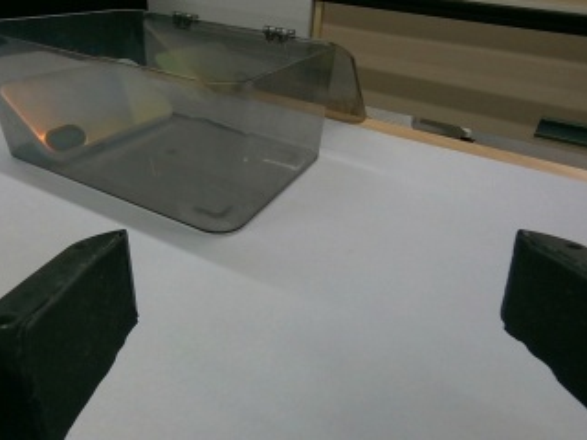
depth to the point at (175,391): 0.164 meters
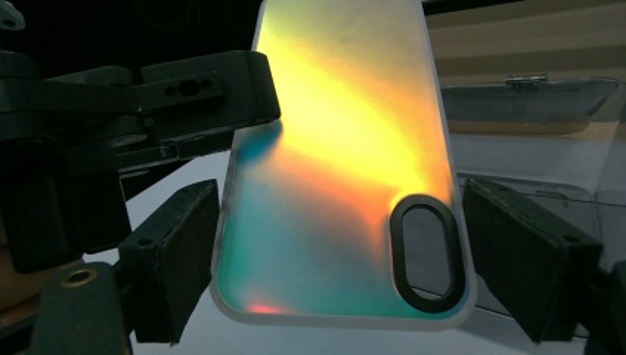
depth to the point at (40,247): 0.110 meters
